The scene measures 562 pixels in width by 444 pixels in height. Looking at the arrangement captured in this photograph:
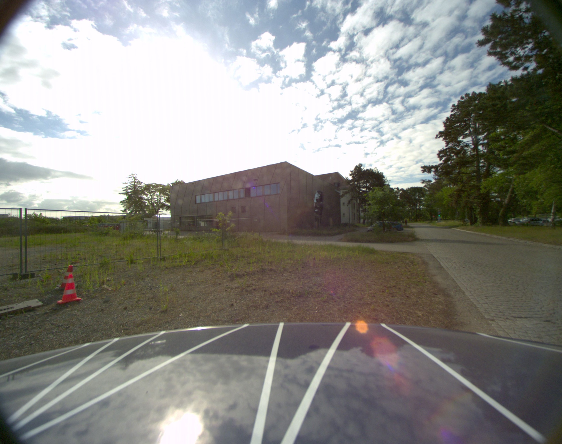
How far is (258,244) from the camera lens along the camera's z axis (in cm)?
1372

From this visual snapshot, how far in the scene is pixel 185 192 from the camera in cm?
4065

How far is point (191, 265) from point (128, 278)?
2179 millimetres

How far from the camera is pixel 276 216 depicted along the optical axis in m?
28.9

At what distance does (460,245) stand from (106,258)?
1960 centimetres

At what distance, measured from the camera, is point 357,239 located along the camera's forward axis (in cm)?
1478

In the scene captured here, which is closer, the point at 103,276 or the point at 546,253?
the point at 103,276

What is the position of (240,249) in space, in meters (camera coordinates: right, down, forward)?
(-2.64, 1.60, 12.57)

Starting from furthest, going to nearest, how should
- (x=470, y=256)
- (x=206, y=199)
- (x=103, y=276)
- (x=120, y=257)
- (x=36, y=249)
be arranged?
(x=206, y=199)
(x=36, y=249)
(x=120, y=257)
(x=470, y=256)
(x=103, y=276)

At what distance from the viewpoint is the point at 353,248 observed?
10.4 metres

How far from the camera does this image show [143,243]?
17001 mm

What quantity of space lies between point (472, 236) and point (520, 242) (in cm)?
515

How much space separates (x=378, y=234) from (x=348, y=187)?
49.3 metres

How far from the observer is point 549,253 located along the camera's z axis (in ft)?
28.8

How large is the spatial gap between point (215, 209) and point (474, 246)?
111 ft

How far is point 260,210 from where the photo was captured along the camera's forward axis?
100 ft

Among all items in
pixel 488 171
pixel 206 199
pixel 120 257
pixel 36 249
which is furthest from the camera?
pixel 206 199

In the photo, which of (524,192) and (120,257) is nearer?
(120,257)

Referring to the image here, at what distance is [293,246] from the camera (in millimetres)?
12283

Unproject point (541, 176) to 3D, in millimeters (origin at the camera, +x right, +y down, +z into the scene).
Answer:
(16191, -2980, 12327)

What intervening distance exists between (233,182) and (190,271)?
28.3 metres

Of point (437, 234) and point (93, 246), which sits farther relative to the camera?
point (437, 234)

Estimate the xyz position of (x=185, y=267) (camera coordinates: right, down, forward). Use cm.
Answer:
(-361, 162, 733)
